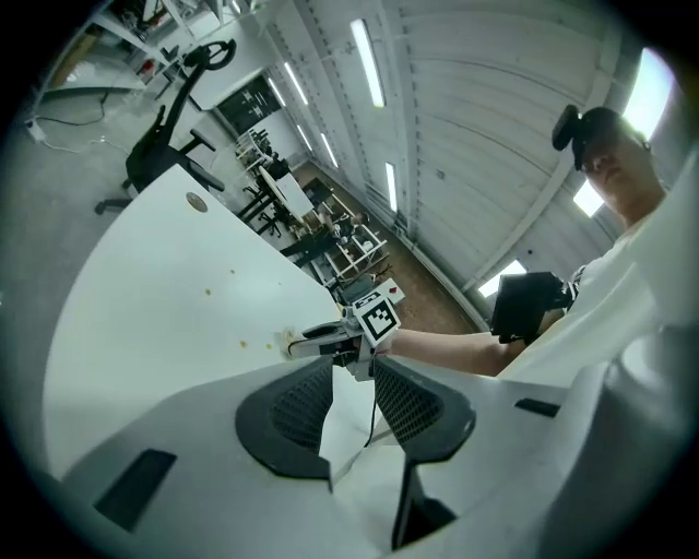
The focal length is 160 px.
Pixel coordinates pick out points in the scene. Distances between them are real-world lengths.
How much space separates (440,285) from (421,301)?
669 mm

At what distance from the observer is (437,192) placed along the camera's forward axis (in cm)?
251.8

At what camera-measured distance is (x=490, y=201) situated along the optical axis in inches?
65.90

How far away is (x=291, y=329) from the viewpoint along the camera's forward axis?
33.6 centimetres

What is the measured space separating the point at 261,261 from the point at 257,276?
0.08m

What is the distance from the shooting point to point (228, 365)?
6.05 inches

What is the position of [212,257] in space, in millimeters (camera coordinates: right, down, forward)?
(-241, -34, 231)

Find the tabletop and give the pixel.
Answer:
[165, 285]

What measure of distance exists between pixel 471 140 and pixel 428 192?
4.580ft

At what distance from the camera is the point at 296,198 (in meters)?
2.01

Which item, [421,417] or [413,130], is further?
[413,130]

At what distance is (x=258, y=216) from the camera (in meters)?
2.90

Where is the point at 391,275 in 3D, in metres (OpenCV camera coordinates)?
(0.991, -0.036, 4.265)

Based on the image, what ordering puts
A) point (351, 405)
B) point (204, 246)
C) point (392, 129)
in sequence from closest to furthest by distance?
point (204, 246) → point (351, 405) → point (392, 129)

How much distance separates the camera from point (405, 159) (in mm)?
2340

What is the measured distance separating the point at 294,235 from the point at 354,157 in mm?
2784

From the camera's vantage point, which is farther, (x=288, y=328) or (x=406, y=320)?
(x=406, y=320)

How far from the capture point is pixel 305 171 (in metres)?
5.06
